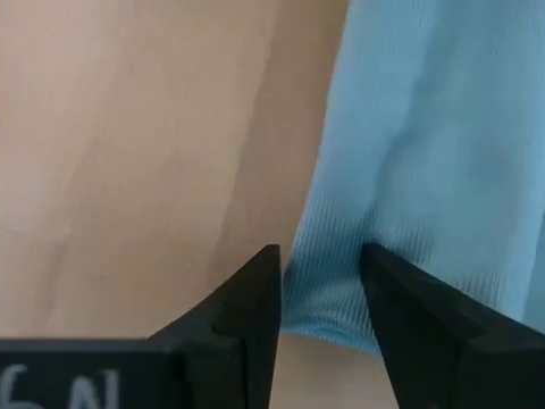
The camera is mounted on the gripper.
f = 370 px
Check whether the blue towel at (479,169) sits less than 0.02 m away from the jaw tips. no
